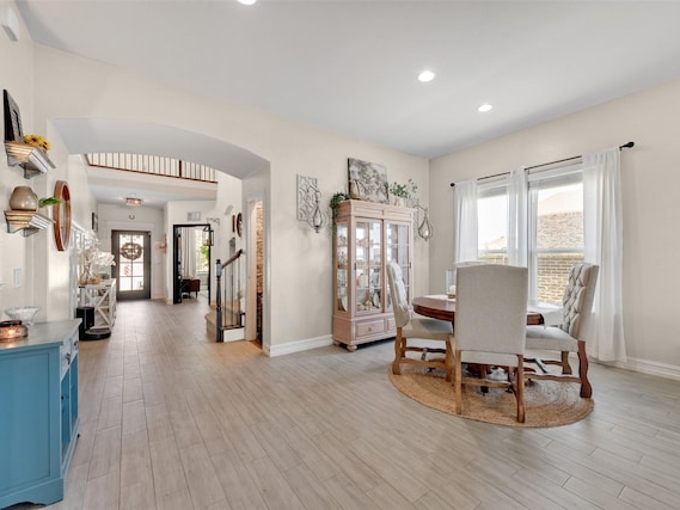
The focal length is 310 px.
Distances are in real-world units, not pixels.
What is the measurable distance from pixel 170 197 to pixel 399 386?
7351mm

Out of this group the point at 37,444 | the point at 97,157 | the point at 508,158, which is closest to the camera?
the point at 37,444

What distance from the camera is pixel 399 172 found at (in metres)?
5.00

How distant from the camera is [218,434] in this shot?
84.5 inches

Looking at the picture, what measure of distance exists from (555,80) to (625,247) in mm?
1891

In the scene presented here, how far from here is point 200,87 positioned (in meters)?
3.22

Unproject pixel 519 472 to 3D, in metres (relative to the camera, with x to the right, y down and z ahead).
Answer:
(1.00, 1.21, 1.67)

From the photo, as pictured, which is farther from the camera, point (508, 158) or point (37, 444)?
point (508, 158)

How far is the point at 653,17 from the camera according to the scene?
2.11m

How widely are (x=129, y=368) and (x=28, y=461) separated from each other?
2.06 meters

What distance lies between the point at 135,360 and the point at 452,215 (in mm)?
4749

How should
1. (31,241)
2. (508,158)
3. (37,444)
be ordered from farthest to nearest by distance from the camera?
1. (508,158)
2. (31,241)
3. (37,444)

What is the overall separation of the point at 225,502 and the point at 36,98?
328 centimetres

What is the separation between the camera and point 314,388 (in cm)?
284

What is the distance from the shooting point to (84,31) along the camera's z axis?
2470 mm

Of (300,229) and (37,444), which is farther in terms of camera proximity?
(300,229)

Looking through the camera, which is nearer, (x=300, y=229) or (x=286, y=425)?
(x=286, y=425)

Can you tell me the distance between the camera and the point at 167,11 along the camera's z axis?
2253 millimetres

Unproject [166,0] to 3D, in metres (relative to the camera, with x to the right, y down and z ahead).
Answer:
(-1.16, -1.72, 2.16)

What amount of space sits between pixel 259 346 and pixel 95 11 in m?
3.57

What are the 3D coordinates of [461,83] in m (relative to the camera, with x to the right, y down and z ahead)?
(1.22, -1.70, 3.00)

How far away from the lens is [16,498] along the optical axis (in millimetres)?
1525

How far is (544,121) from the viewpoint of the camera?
376 centimetres
